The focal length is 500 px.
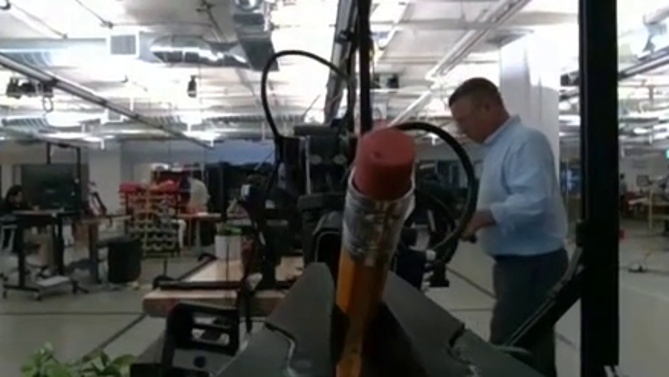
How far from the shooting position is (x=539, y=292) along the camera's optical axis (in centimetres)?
177.9

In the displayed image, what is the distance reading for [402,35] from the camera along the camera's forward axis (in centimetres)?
464.5

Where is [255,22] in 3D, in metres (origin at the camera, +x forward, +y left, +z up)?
(4.101, 0.653, 1.369)

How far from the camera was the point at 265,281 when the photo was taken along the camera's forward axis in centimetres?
168.6

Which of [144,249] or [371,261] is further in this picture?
[144,249]

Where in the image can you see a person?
[515,217]

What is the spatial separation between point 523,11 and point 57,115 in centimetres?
461.4

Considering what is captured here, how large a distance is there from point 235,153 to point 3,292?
2.65 meters

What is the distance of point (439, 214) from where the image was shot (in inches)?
13.33

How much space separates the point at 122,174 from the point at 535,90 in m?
4.09

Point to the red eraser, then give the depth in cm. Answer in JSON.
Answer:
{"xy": [382, 168], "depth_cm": 6.4}

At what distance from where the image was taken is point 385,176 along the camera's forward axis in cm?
6.5

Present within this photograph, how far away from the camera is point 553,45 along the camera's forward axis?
4237 millimetres

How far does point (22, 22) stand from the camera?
170.42 inches

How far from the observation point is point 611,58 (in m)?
0.61

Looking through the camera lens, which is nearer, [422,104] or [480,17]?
[480,17]

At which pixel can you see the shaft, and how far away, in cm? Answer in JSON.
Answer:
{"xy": [352, 327], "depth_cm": 7.4}

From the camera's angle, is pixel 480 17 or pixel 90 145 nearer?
pixel 480 17

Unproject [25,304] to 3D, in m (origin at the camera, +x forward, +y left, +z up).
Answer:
(4.267, 2.767, -1.037)

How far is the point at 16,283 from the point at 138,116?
6.487 feet
